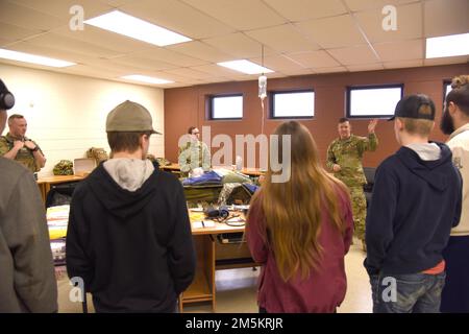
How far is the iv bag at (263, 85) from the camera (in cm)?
426.0
